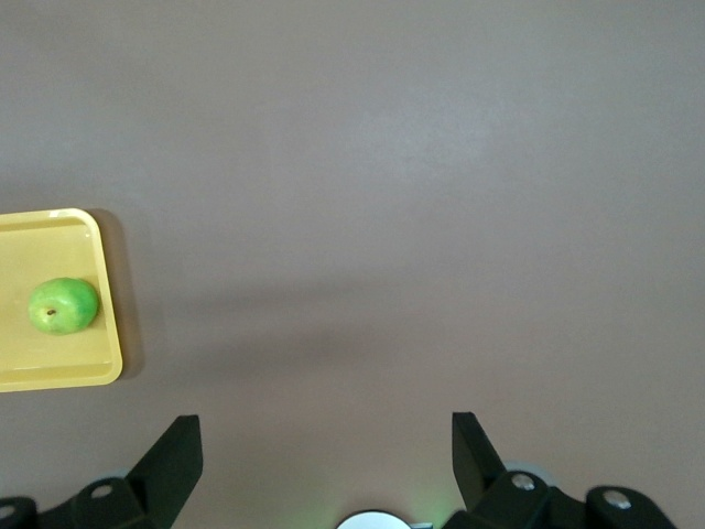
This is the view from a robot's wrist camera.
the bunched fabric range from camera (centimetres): No bunched fabric in this image
